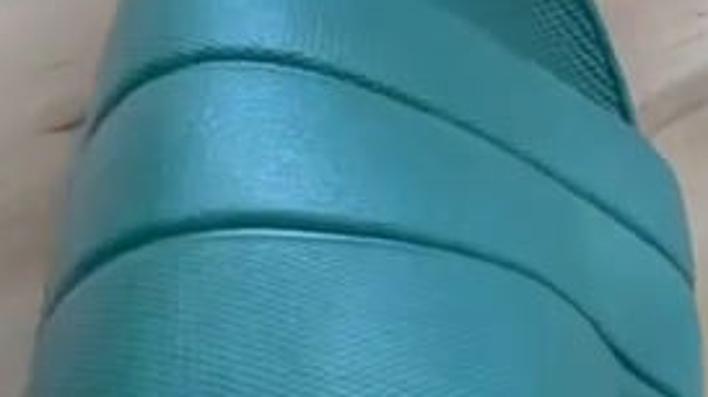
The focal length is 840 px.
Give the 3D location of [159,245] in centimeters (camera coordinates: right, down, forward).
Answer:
(-1.8, 0.5, 8.4)

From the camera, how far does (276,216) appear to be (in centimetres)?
8.5

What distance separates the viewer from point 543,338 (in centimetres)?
8.7

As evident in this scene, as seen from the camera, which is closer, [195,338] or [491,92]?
[195,338]

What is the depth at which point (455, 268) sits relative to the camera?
88mm

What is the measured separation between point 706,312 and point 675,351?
130 millimetres

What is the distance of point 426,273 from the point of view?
86mm

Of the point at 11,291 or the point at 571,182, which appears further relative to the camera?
the point at 11,291

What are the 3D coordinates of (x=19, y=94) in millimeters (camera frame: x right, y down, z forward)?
(-60, -18, 175)

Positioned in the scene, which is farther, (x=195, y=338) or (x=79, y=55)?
(x=79, y=55)

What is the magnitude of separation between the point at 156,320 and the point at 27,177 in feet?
0.33

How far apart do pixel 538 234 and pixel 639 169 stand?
26mm

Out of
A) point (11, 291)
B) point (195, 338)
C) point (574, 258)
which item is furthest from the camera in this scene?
point (11, 291)

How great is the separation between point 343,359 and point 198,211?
0.02 metres

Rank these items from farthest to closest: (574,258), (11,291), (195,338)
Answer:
(11,291) > (574,258) > (195,338)

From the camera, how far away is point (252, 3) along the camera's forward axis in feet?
0.32

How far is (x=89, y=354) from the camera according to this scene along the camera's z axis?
0.08m

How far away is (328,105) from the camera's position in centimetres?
9.4

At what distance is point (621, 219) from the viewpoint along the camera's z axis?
0.357 ft

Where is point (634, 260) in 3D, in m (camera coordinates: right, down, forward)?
(0.037, 0.008, 0.108)

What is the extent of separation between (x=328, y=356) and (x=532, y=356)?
2.2 cm

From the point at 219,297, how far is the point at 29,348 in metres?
0.10

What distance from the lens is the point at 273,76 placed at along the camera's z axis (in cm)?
9.5
